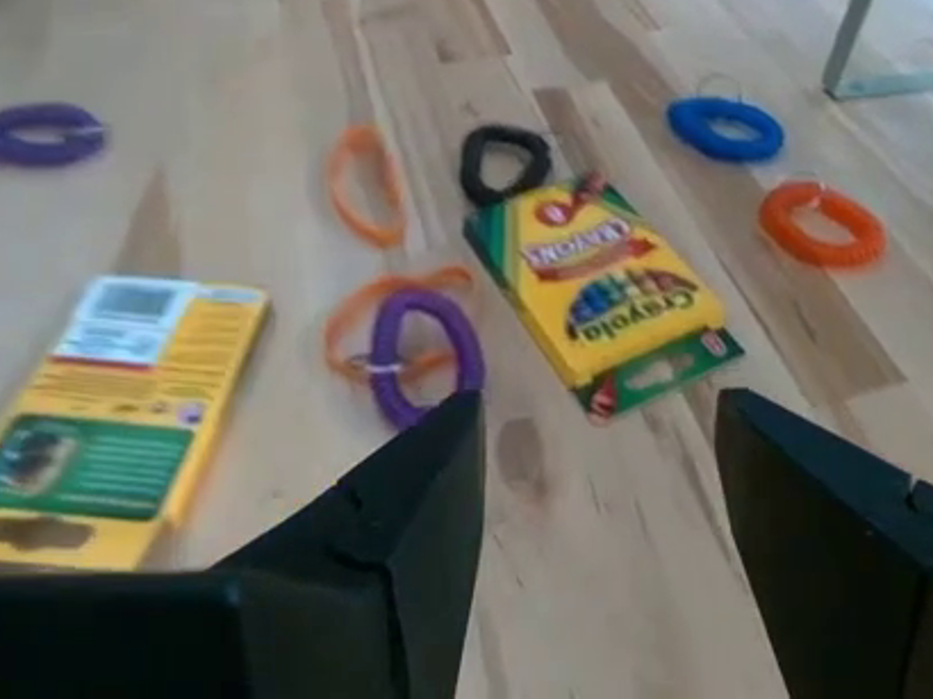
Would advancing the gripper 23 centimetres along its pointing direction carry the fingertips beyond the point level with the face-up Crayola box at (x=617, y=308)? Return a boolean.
True
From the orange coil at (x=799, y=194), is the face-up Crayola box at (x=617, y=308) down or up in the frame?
down
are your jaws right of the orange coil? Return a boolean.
False
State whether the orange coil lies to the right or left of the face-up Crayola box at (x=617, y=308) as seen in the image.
right
